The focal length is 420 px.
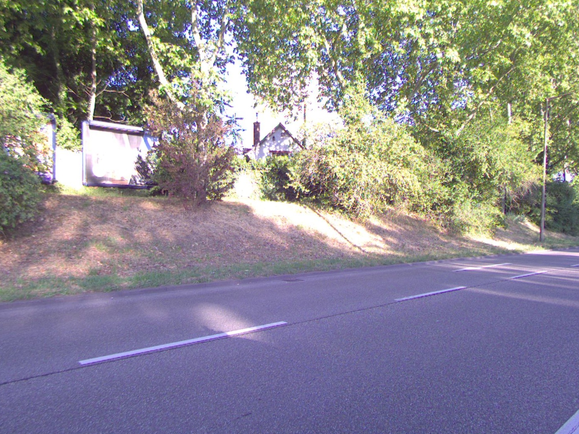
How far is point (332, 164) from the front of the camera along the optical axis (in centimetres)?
1898

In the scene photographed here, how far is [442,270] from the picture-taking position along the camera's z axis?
1362 cm

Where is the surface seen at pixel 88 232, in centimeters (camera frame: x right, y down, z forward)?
(-602, 44, 1221)

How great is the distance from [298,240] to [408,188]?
5.91 metres

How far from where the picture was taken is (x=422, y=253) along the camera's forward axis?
17747 millimetres

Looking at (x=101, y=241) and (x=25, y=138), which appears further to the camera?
(x=101, y=241)

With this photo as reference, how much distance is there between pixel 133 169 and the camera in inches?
788

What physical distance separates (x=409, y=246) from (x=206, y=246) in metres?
10.1

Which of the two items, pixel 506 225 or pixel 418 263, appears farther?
pixel 506 225

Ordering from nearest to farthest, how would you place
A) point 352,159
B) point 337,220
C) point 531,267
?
point 531,267 < point 352,159 < point 337,220

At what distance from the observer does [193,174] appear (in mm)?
15477

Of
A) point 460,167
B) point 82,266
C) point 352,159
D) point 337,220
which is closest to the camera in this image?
point 82,266

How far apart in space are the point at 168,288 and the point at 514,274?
9.91m

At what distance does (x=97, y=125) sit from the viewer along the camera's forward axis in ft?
61.8

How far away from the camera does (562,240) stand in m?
31.1

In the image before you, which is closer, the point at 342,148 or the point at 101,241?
the point at 101,241

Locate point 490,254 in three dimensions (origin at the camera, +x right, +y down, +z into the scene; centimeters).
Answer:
(961, 176, 2061)

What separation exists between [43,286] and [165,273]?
2708 mm

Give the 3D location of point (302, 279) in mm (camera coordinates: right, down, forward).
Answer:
(332, 1578, 10975)

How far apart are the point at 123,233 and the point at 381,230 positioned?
12892 millimetres

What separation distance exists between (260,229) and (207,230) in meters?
2.61

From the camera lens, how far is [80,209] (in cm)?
1332

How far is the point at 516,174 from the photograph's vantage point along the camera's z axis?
1019 inches
